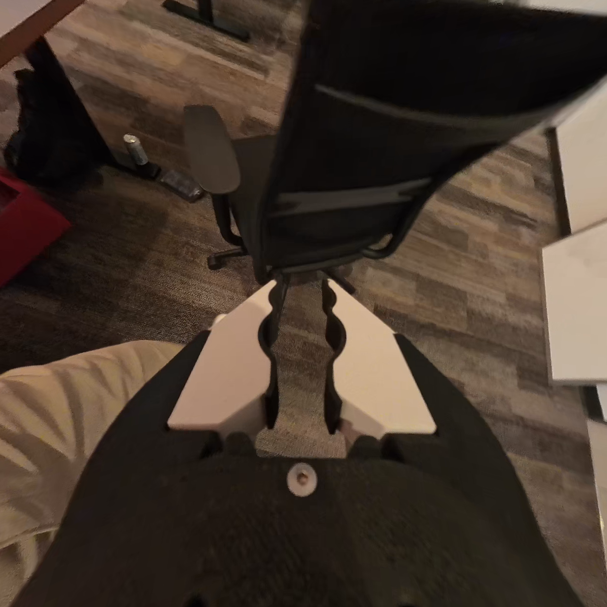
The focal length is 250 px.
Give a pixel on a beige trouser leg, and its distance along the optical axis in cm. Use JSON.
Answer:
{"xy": [65, 410], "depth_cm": 19.6}

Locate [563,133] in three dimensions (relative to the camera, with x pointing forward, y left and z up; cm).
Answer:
(193.2, -197.5, 128.9)

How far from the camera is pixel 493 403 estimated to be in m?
1.21

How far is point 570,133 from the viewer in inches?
73.98

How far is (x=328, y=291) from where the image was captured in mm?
122

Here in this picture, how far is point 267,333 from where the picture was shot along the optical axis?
10.1 cm

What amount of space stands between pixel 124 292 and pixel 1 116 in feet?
3.65

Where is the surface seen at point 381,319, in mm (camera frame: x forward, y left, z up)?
(1256, -386, -79)

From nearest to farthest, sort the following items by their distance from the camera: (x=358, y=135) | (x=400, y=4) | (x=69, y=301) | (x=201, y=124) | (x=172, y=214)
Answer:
(x=400, y=4) < (x=358, y=135) < (x=201, y=124) < (x=69, y=301) < (x=172, y=214)

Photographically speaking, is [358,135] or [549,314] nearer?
[358,135]

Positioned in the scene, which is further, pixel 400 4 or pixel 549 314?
pixel 549 314

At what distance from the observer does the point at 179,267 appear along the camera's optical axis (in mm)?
1151

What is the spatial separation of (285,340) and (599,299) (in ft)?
5.07

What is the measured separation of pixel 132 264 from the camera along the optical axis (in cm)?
111.8

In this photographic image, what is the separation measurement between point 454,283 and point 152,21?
97.95 inches

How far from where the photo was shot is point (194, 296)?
1123mm

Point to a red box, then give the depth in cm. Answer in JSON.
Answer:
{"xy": [23, 223], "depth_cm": 91.0}

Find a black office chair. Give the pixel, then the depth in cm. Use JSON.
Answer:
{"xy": [377, 131], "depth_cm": 32.1}

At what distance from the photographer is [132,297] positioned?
1.07m

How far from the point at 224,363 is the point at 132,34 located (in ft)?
8.05
